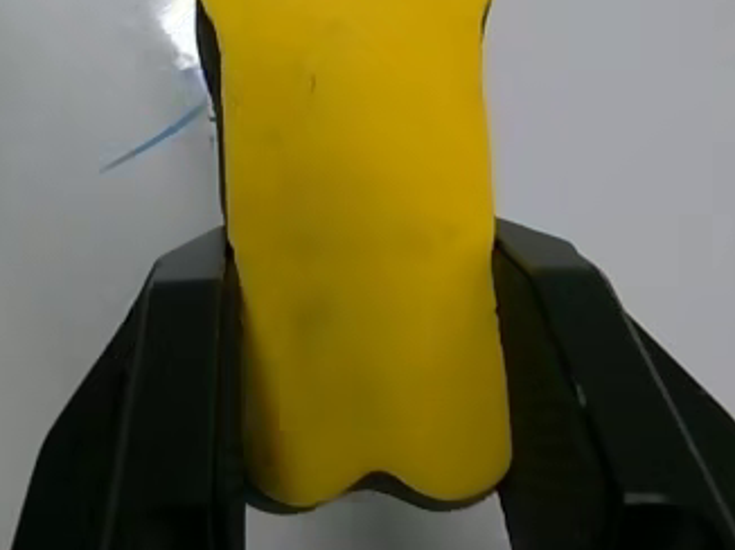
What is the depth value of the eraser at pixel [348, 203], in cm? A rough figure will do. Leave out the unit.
9
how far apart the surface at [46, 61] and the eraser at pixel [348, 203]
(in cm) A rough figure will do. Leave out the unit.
10
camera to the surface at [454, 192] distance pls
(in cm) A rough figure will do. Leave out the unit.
9
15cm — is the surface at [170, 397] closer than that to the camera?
yes
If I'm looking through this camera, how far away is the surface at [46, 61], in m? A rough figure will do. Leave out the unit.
0.17
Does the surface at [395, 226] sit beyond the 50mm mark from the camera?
yes
